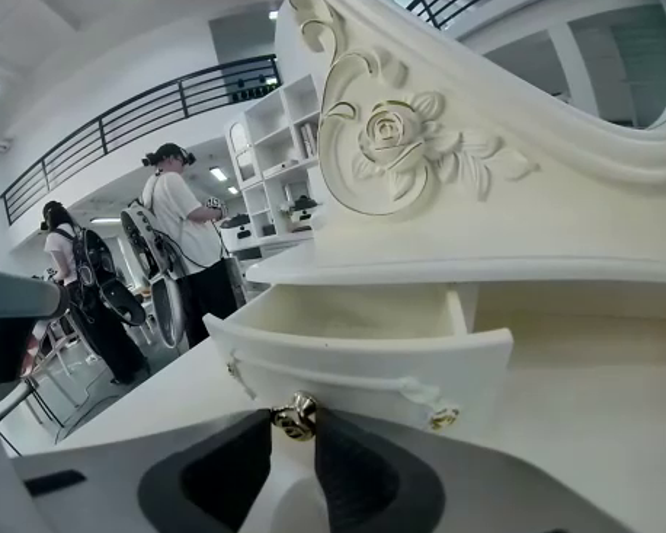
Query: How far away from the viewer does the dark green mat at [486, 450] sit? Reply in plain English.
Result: The camera can't see the dark green mat from here.
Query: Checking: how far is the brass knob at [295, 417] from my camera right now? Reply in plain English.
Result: From where the picture was taken, the brass knob at [295, 417] is about 89 millimetres away.
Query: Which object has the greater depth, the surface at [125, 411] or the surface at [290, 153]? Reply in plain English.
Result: Of the surface at [125, 411] and the surface at [290, 153], the more distant from the viewpoint is the surface at [290, 153].
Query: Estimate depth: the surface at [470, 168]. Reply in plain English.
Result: The surface at [470, 168] has a depth from the camera of 196 millimetres.
